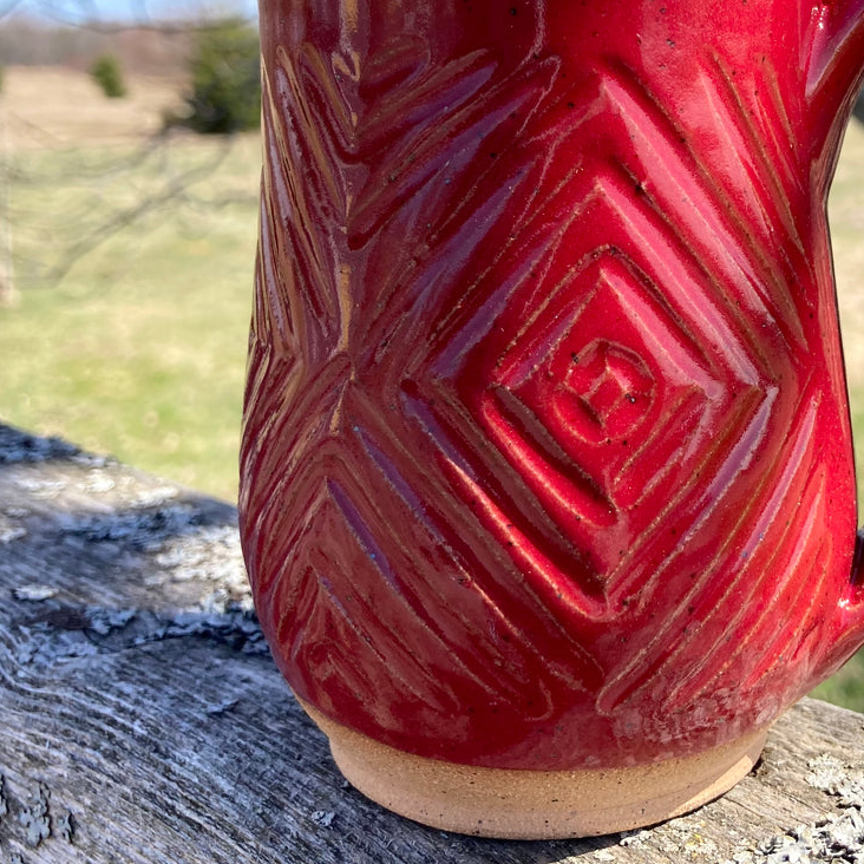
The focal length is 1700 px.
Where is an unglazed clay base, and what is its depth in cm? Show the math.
Position in the image: (532, 790)
Endpoints: (342, 772), (727, 790)
Apparent size = sqrt((727 - 342)^2 + (790 - 772)^2) = 385 px
Actual size: about 5.1 cm
Distance from the camera = focal length * actual size / apparent size = 1700 * 5.1 / 385 = 22.5 cm
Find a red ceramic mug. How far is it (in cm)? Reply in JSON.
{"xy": [597, 268], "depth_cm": 20.2}
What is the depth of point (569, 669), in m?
0.206
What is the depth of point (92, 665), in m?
0.267
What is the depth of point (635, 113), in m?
0.204
